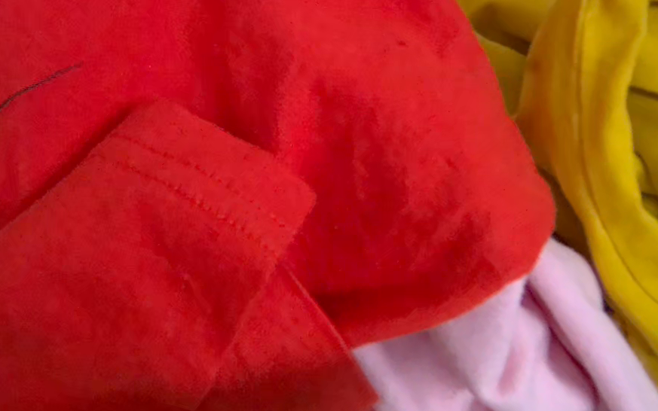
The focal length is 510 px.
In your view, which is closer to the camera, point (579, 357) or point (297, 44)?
point (297, 44)

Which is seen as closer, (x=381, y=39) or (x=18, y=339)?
(x=18, y=339)

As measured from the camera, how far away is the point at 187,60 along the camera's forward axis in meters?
0.13

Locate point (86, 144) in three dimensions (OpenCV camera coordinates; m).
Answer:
(-0.064, -0.015, 0.125)

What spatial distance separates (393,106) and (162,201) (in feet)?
0.19

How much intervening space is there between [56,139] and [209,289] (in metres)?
0.06

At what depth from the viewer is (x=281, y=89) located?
0.405ft

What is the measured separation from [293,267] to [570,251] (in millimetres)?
86

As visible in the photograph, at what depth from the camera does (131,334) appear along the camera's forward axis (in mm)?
110

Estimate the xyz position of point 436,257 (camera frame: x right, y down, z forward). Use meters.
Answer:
(0.023, 0.010, 0.120)

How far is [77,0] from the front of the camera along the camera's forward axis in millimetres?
123

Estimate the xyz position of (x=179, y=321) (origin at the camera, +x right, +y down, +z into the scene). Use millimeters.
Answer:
(-34, 24, 111)

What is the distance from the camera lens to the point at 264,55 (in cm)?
12.6

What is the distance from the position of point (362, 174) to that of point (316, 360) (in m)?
0.04

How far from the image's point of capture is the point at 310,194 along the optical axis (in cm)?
11.8

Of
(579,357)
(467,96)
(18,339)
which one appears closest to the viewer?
(18,339)

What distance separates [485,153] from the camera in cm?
12.2

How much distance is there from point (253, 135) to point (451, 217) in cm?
5.0

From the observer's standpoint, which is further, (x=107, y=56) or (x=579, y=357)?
(x=579, y=357)

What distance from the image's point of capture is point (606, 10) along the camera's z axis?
0.15 m

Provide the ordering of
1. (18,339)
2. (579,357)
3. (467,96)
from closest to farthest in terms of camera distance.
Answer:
(18,339), (467,96), (579,357)

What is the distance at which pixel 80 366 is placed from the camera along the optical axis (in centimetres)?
11.0

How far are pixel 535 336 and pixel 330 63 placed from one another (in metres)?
0.09
